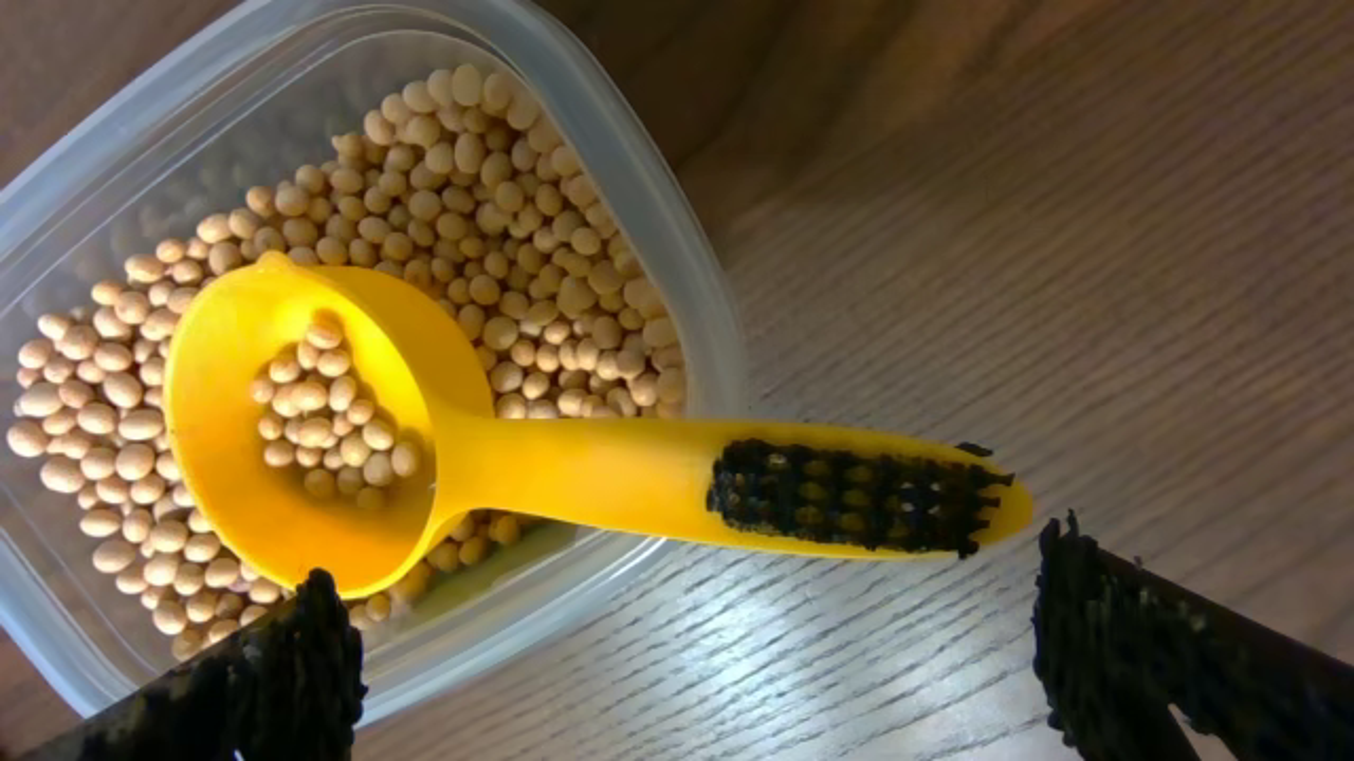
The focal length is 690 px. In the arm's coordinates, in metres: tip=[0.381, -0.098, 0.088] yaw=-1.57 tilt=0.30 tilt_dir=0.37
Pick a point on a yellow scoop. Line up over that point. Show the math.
Yellow scoop: pixel (318, 432)
Going straight down, the gripper lands at: (685, 557)
Error right in the image ≈ -0.086 m
Error up in the image ≈ 0.013 m
Image right, in the arm's axes = (cos(yaw), sin(yaw)) = (cos(-1.57), sin(-1.57)) = (0.001, -1.000)
Image up, in the arm's axes = (-sin(yaw), cos(yaw)) = (1.000, 0.001)
Move = error right × image right + error up × image up = -0.086 × (0.001, -1.000) + 0.013 × (1.000, 0.001) = (0.013, 0.086) m
Target = tip + move = (0.381, -0.098) + (0.013, 0.086) = (0.394, -0.012) m
Distance to move = √(0.013² + 0.086²) = 0.087 m
Lined up already (within 0.02 m)? 0.087 ≥ 0.02, so no
